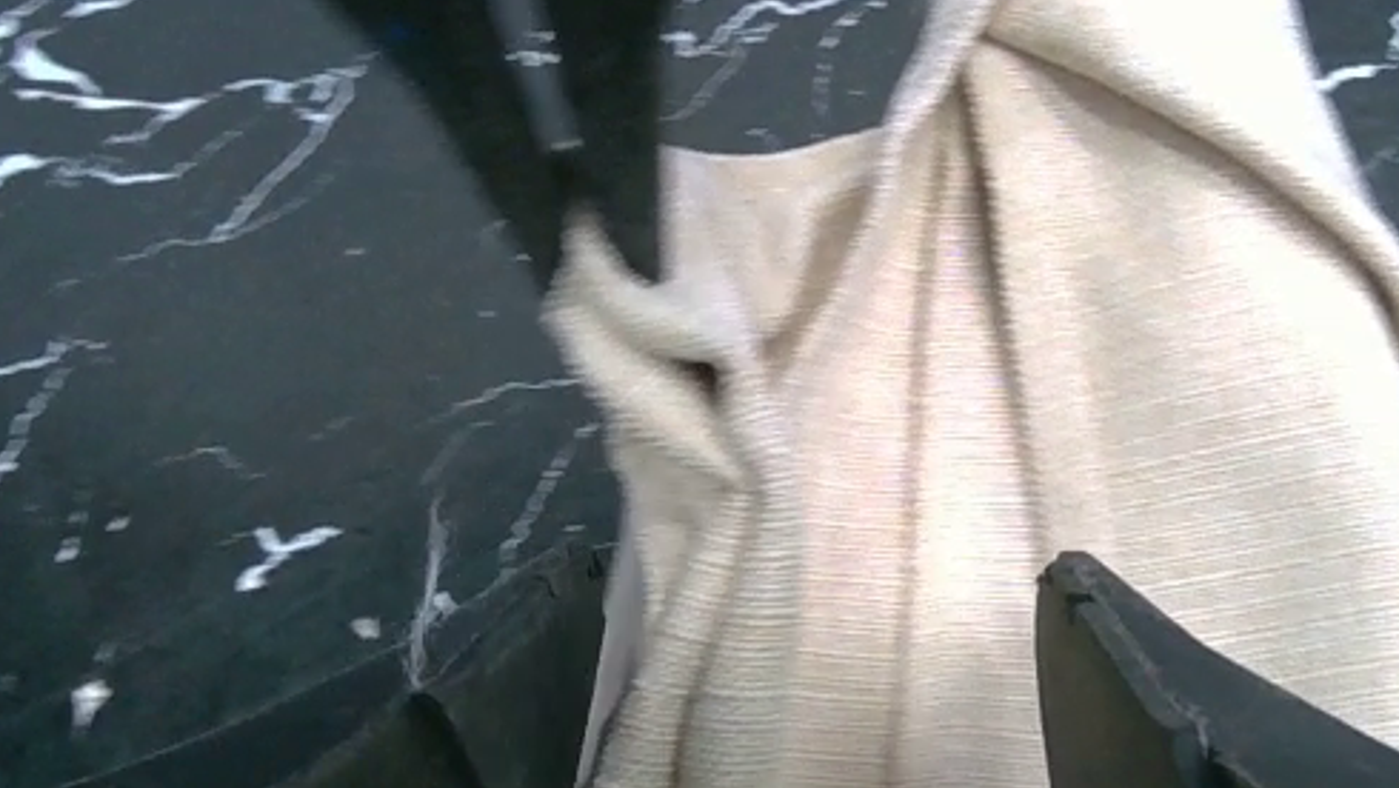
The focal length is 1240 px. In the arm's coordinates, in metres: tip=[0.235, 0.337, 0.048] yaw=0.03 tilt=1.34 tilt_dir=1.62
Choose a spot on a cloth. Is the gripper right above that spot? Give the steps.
Cloth: at (1034, 324)
Going straight down, the gripper lands at: (830, 631)
Gap right in the picture ≈ 0.031 m
Gap up in the picture ≈ 0.043 m
Picture right, in the arm's axes = (cos(yaw), sin(yaw)) = (cos(0.03), sin(0.03)) = (1.000, 0.030)
Picture up, in the arm's axes = (-sin(yaw), cos(yaw)) = (-0.030, 1.000)
Move = gap right × picture right + gap up × picture up = 0.031 × (1.000, 0.030) + 0.043 × (-0.030, 1.000) = (0.030, 0.044) m
Target = tip + move = (0.235, 0.337) + (0.030, 0.044) = (0.265, 0.381) m
Distance to move = √(0.030² + 0.044²) = 0.053 m
Lined up (within 0.02 m)? 0.053 ≥ 0.02, so no
